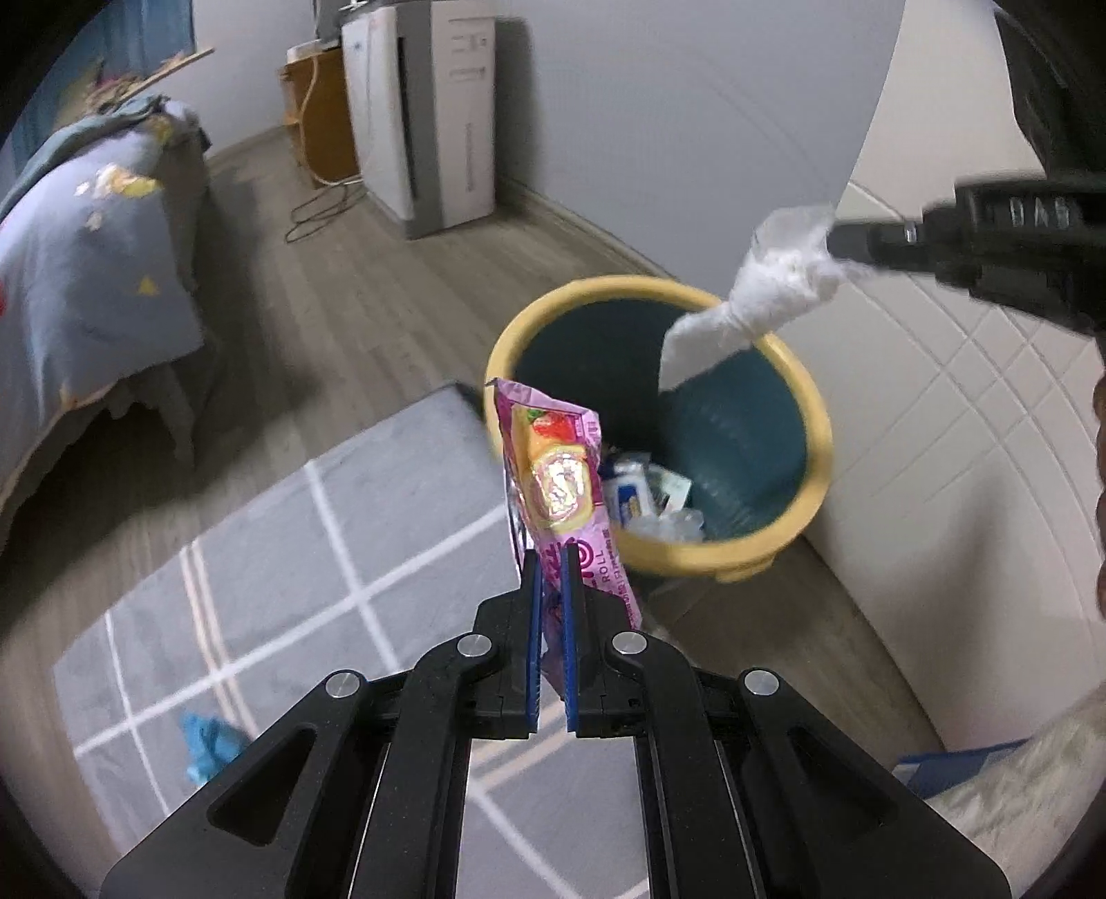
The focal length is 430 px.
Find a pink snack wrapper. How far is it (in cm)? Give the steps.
Position in the image: (551, 438)
Endpoints: (520, 513), (602, 495)
Apparent size = √((602 - 520)² + (513 - 495)²) = 84 px
Physical size ≈ 2.8 cm
Depth = focal length · physical size / apparent size = 430 · 2.8 / 84 = 14.3 cm
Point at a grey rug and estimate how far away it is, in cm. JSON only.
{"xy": [370, 557], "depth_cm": 24.2}
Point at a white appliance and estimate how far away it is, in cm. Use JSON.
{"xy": [424, 163], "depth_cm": 71.0}
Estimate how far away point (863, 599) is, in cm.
44.0
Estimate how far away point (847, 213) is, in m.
0.270
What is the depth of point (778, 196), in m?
0.434
